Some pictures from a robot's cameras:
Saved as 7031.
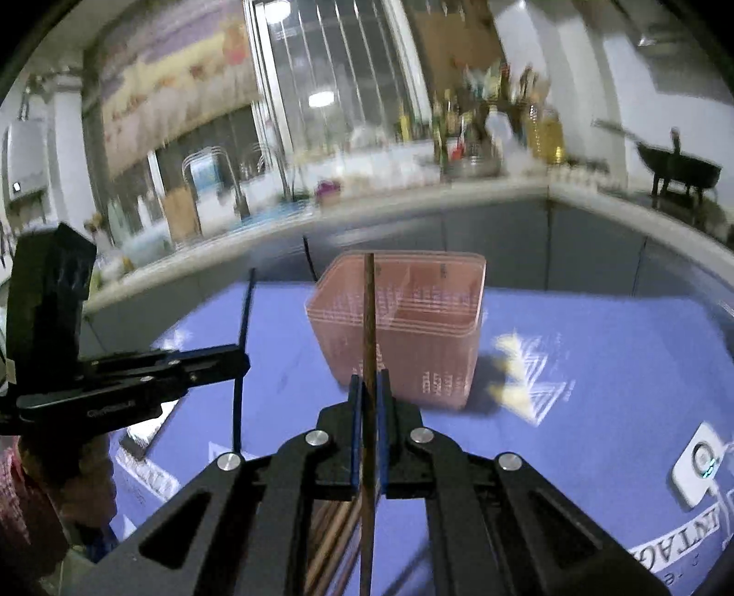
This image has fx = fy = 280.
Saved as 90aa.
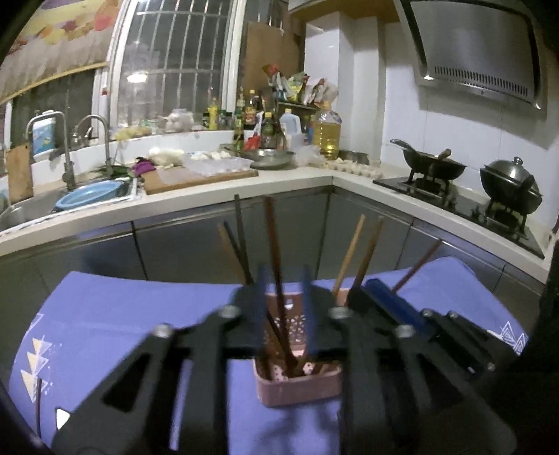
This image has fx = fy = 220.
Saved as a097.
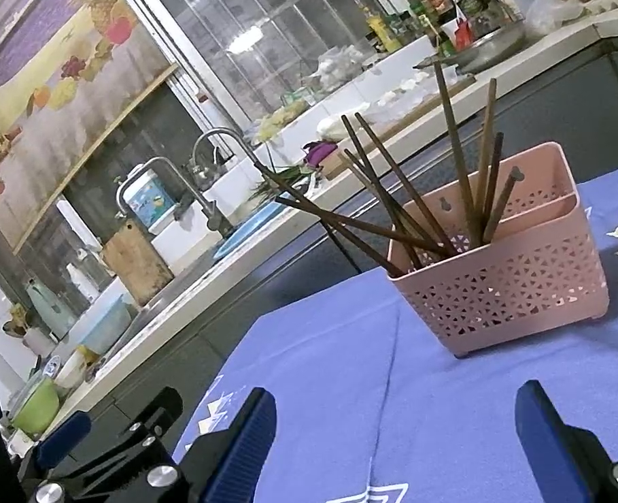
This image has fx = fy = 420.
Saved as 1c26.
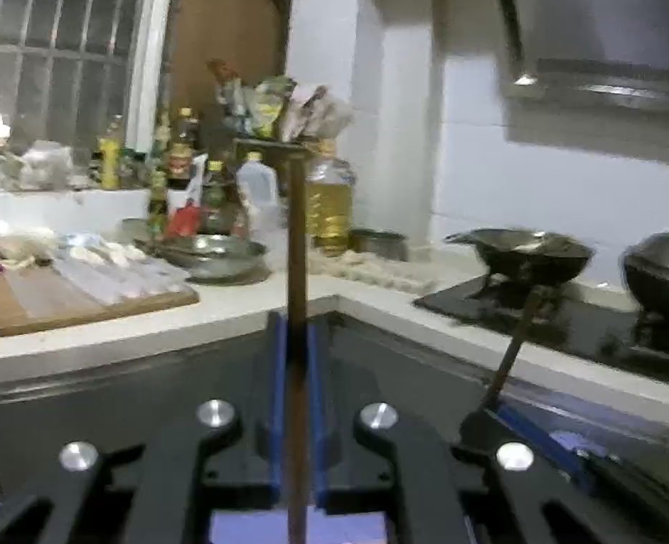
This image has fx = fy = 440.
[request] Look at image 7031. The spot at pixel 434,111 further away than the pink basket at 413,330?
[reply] Yes.
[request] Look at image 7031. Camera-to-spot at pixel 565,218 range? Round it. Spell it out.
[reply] Sixty-six centimetres.
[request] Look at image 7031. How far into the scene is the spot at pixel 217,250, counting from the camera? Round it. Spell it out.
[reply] Seventy-four centimetres.
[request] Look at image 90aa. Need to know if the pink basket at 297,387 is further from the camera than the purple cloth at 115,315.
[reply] No.
